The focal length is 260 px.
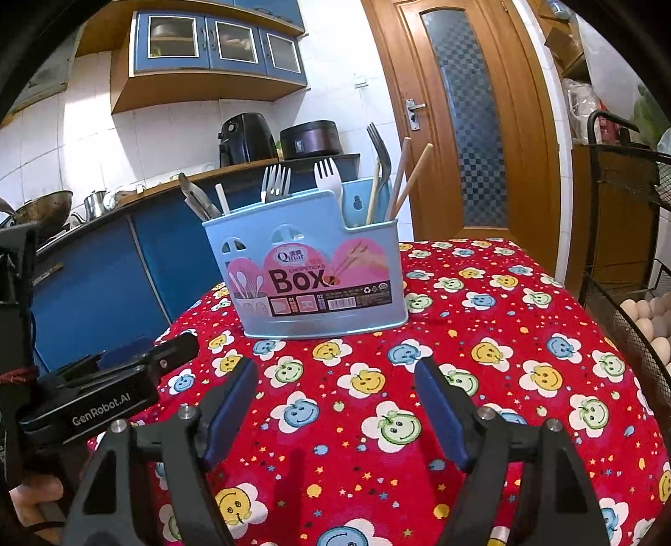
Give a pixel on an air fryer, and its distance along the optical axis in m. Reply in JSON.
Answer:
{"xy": [245, 139], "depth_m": 0.980}

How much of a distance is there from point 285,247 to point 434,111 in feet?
4.36

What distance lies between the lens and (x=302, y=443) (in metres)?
0.15

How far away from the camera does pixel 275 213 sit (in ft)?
0.72

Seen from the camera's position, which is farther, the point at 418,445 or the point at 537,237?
the point at 537,237

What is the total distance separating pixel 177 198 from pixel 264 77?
941 millimetres

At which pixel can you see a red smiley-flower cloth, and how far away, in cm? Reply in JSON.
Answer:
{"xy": [504, 380], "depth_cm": 15.4}

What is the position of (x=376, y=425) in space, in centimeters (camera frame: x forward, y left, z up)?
(15.2, -2.8, -10.2)

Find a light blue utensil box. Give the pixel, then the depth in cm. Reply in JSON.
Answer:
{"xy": [320, 274], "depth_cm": 23.7}

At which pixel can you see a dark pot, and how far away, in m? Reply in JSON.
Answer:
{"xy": [311, 139], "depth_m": 1.214}

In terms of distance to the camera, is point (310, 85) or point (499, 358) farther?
point (310, 85)

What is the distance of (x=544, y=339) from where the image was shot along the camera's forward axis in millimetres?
174

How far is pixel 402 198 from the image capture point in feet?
0.68

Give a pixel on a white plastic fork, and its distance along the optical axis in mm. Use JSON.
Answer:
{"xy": [327, 173], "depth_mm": 266}

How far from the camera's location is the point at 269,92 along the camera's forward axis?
129.9 cm

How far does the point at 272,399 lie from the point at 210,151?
4.545 ft

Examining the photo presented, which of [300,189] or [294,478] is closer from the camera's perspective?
[294,478]

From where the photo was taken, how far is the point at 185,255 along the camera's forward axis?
0.64 metres

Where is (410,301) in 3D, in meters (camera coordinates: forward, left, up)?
(0.293, -0.087, -0.033)

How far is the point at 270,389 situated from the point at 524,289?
298 mm

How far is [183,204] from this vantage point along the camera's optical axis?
62.1 centimetres

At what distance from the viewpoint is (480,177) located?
44.97 inches
